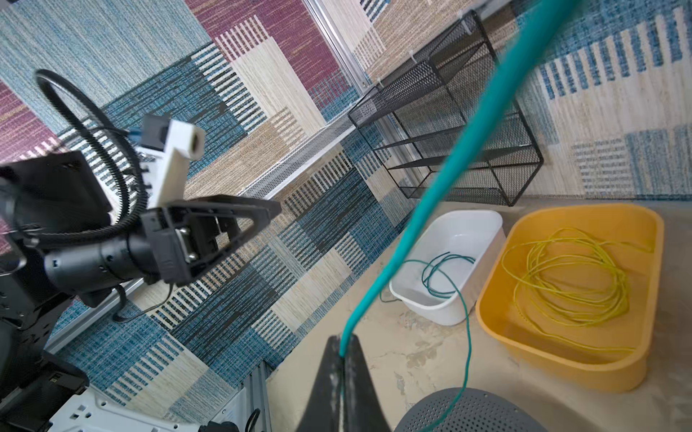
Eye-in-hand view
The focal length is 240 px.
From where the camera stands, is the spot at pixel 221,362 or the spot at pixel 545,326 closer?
the spot at pixel 545,326
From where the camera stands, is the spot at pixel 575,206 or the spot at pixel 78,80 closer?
the spot at pixel 575,206
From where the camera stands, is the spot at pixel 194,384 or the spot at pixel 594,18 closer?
the spot at pixel 594,18
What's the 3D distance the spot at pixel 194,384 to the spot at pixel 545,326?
812 mm
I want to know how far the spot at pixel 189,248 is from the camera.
201 mm
